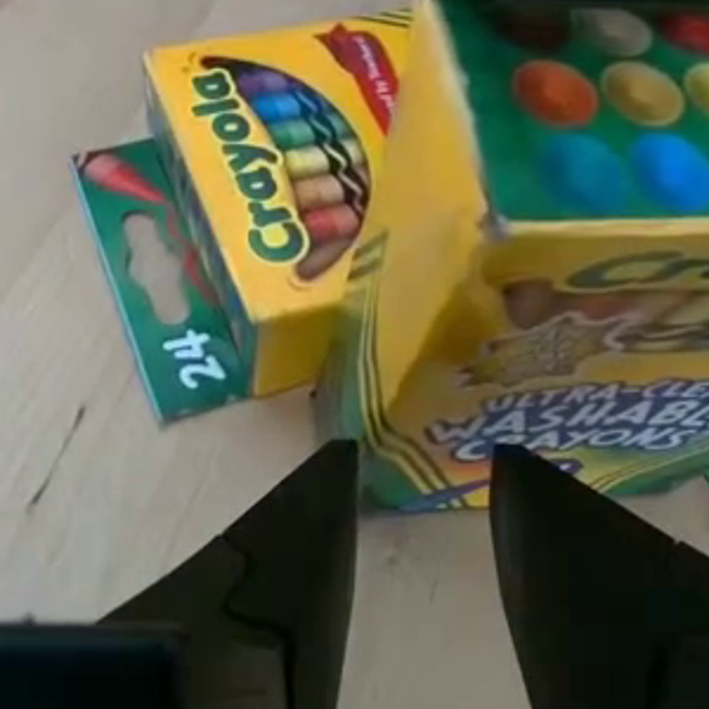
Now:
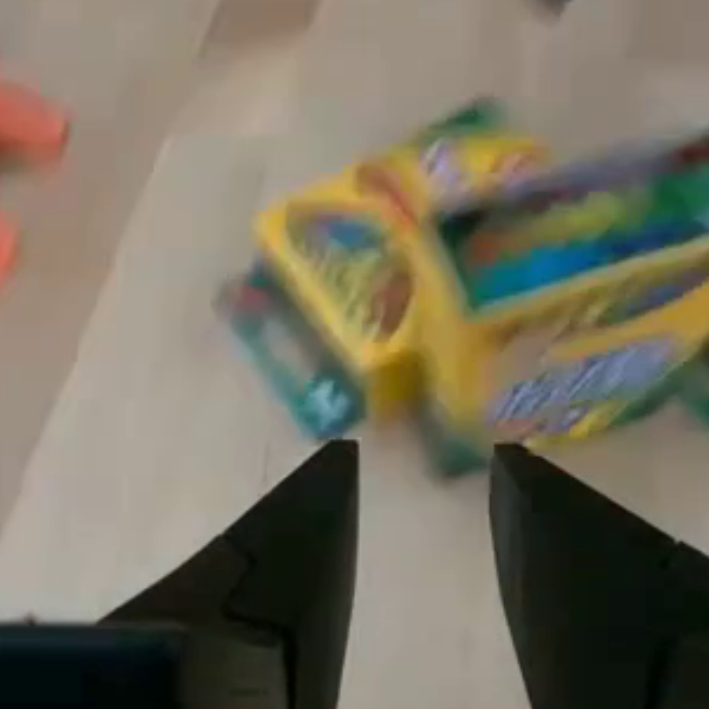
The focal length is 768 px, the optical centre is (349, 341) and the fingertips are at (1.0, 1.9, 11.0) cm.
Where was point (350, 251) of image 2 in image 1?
[283, 142]
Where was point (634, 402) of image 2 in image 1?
[657, 471]
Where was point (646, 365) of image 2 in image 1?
out of view
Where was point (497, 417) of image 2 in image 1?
[449, 450]
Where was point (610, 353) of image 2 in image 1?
[669, 388]
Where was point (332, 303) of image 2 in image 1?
[235, 211]
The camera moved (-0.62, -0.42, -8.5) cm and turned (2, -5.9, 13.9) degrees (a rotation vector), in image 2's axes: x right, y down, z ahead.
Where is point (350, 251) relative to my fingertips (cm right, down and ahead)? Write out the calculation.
In image 1: (283, 142)
Lens distortion: small
With the camera's turn undone = (283, 142) rotated by (-2, 5.9, -13.9) degrees = (320, 183)
Parallax in y = 183 - 251 = -68 px
Pixels from centre = 183 - 341 = -158 px
Depth = (focal length × move down - pixels from centre × move ahead) / parallax = (768 × (-0.42) - (-158) × (-8.5)) / (-68) = (-322.56 - 1343) / (-68) = -1665.56 / (-68) = 24.5 cm
Right of the camera = (x - centre x) × depth / focal length = (350 - 349) × 24.5 / 768 = 0.0 cm
Down from the camera = (y - centre y) × depth / focal length = (251 - 341) × 24.5 / 768 = -2.9 cm
From the fingertips = (right, down, depth) - fingertips = (0.0, -2.9, 24.5) - (1.0, 1.9, 11.0) = (-1.0, -4.8, 13.5) cm
Is that point where the fingertips would close? no
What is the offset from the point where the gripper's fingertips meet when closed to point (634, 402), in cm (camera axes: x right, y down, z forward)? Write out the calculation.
In image 1: (657, 471)
Lens distortion: small
With the camera's turn undone = (657, 471) rotated by (-2, 5.9, -13.9) degrees = (782, 414)
Parallax in x = 782 - 634 = 148 px
Pixels from centre = 782 - 349 = 433 px
Depth = (focal length × move right - pixels from centre × move ahead) / parallax = (768 × (-0.62) - 433 × (-8.5)) / 148 = (-476.16 - (-3680.5)) / 148 = 3204.34 / 148 = 21.7 cm
Right of the camera = (x - centre x) × depth / focal length = (634 - 349) × 21.7 / 768 = 8.1 cm
Down from the camera = (y - centre y) × depth / focal length = (402 - 341) × 21.7 / 768 = 1.7 cm
From the fingertips = (right, down, depth) - fingertips = (8.1, 1.7, 21.7) - (1.0, 1.9, 11.0) = (7.1, -0.2, 10.7) cm
Is that point where the fingertips would close? no
